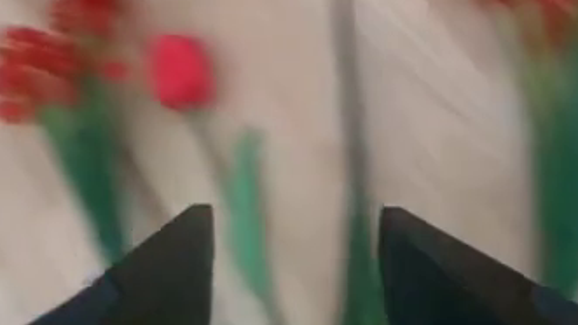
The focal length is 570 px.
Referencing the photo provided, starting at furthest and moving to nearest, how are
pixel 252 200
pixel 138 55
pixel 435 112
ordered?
pixel 138 55
pixel 252 200
pixel 435 112

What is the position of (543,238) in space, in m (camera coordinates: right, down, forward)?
(0.116, 0.034, 0.269)

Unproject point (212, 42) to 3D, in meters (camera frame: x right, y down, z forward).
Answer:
(-0.046, -0.071, 0.328)

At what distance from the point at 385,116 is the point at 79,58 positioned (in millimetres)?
195

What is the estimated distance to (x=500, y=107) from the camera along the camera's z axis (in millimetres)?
276

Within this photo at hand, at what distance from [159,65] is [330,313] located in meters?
0.163

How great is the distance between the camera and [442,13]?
28.5 cm

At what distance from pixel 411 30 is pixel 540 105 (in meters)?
0.071

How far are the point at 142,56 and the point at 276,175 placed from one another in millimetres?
116

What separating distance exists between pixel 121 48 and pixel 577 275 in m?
0.278

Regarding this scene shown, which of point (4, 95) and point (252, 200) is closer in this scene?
point (252, 200)

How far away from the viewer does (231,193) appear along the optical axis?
0.322 m

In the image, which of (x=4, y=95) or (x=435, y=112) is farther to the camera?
(x=4, y=95)

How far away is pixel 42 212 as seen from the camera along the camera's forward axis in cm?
36.8

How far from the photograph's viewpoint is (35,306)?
36.9cm

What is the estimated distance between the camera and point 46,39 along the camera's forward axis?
0.350 m

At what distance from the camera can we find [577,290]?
0.859 feet

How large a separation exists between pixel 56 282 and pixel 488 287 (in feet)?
1.129

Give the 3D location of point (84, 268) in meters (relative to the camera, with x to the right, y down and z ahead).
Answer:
(-0.131, 0.067, 0.356)

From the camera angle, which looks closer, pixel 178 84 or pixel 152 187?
pixel 178 84

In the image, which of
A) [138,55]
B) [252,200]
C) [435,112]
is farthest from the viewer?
[138,55]

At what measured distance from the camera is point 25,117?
0.368 m

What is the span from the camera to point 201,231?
91mm
